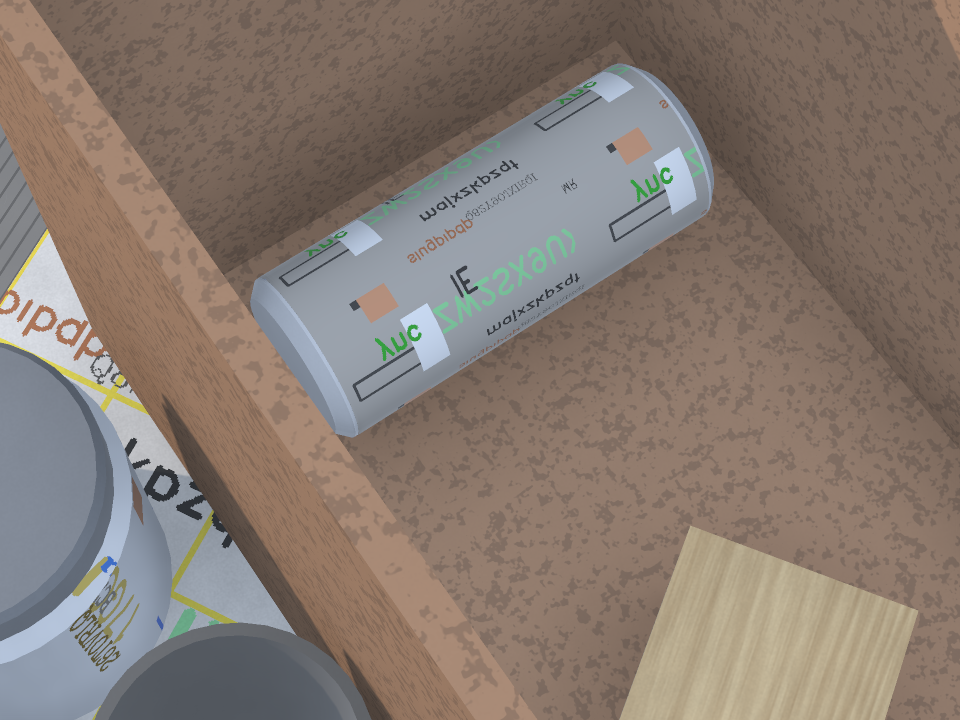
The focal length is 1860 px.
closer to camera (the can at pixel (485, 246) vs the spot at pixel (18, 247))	The can at pixel (485, 246).
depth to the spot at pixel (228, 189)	53.0 cm.
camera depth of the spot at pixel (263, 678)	45.1 cm.
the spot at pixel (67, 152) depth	36.2 cm.
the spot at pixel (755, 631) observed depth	46.7 cm.
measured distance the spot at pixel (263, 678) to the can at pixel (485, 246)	13.9 cm.
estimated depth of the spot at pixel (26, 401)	45.4 cm.
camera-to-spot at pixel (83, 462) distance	44.8 cm.
